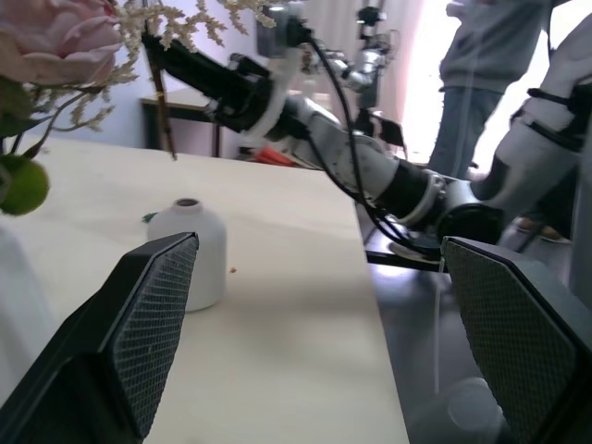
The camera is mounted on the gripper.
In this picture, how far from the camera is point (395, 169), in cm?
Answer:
36.3cm
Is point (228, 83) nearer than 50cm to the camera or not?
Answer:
yes
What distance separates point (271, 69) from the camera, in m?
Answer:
0.318m
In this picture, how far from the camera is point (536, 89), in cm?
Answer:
32.0cm
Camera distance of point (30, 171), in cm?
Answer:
15.5cm
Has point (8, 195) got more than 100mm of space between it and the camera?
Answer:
yes
